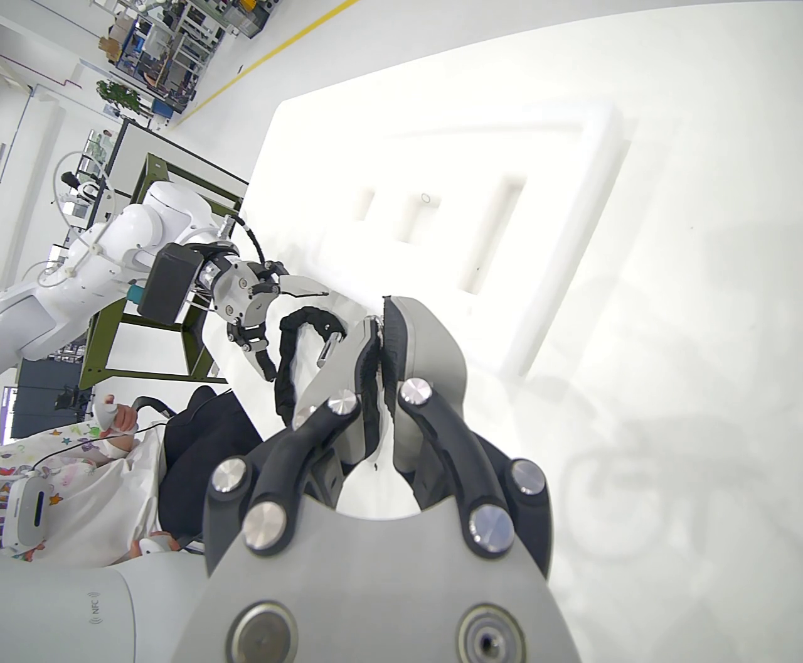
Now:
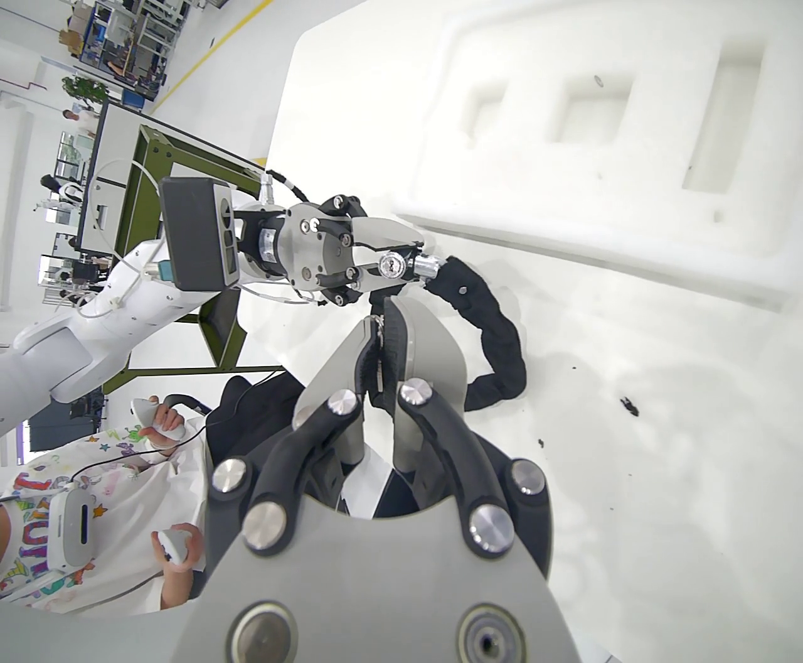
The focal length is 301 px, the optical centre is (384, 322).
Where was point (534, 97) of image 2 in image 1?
[394, 202]
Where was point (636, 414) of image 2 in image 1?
hidden
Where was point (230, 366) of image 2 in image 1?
[201, 375]
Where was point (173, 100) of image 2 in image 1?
[199, 115]
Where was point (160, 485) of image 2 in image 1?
[113, 480]
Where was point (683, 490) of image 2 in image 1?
hidden
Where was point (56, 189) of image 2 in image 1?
[75, 186]
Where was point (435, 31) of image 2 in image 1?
[362, 126]
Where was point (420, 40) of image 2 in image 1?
[352, 131]
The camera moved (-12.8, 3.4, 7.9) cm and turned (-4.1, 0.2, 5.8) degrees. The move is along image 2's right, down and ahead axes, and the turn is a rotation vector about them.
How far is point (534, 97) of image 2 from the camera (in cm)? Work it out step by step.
Match in image 1: (394, 202)
Lens distortion: too large to triangulate
Depth: about 23.0 cm
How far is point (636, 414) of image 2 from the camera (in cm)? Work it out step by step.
Match in image 1: hidden, so can't triangulate
Depth: about 20.7 cm
